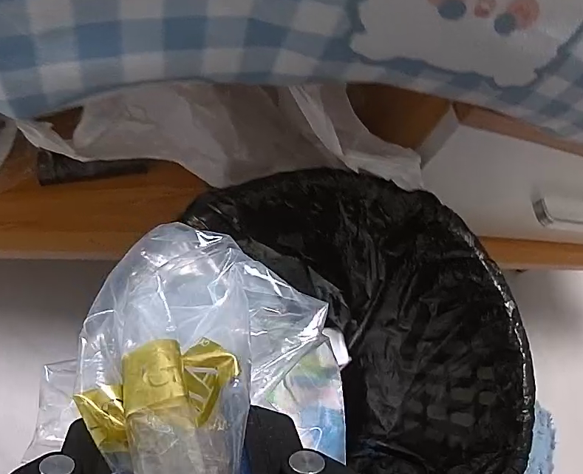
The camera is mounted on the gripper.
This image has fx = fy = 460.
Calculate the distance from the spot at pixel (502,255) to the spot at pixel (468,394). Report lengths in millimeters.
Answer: 180 millimeters
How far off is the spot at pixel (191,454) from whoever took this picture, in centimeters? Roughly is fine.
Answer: 8 centimeters
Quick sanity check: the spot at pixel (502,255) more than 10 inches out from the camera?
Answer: Yes
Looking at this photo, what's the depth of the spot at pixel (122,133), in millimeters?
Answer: 314 millimeters
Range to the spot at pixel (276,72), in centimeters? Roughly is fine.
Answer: 18 centimeters
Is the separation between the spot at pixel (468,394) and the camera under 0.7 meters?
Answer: Yes
